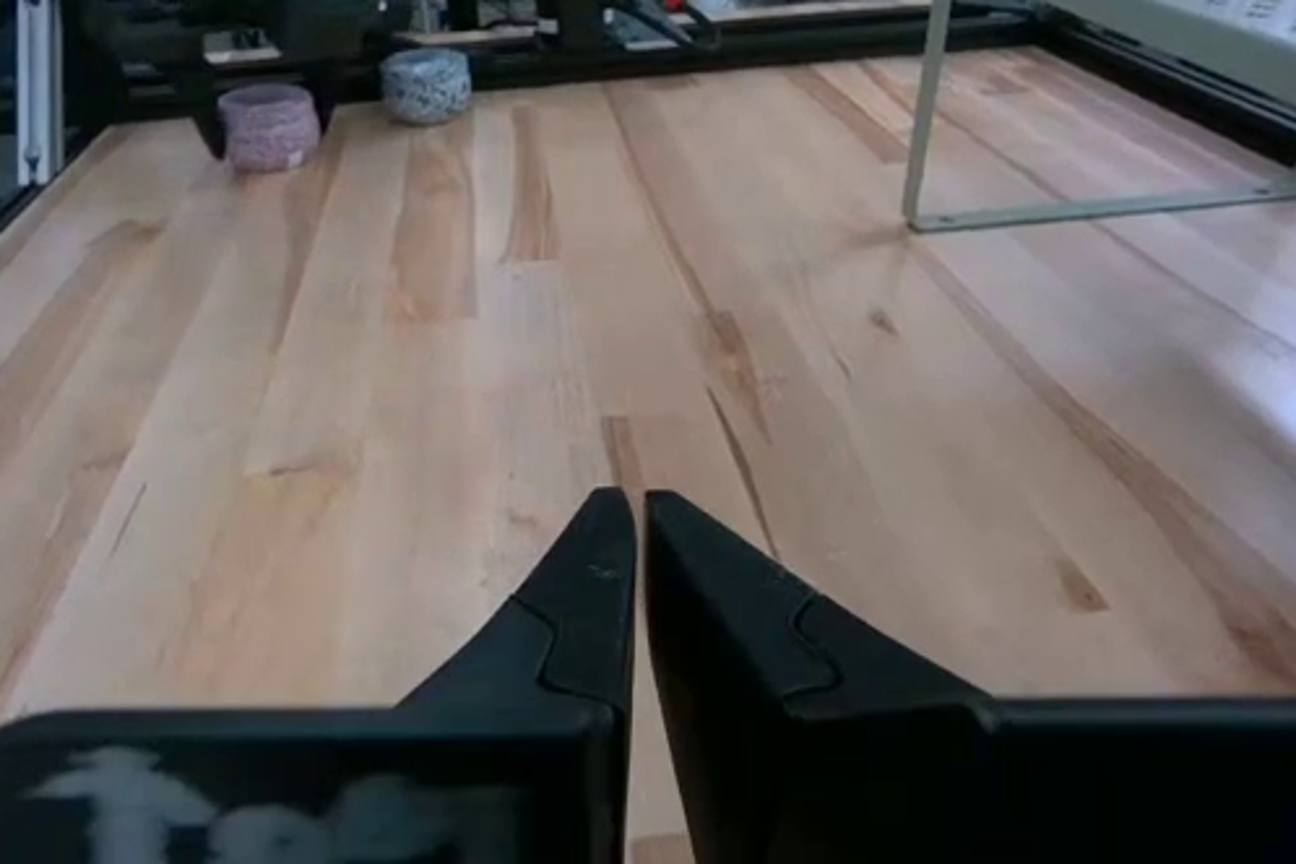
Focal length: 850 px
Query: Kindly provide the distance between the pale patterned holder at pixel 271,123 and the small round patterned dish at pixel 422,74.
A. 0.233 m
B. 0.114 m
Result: B. 0.114 m
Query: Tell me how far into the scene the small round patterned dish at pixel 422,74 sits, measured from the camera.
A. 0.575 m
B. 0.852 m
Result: A. 0.575 m
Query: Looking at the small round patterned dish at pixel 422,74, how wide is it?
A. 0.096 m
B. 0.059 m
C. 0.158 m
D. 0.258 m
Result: B. 0.059 m
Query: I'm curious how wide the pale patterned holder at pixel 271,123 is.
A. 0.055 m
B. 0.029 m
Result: A. 0.055 m
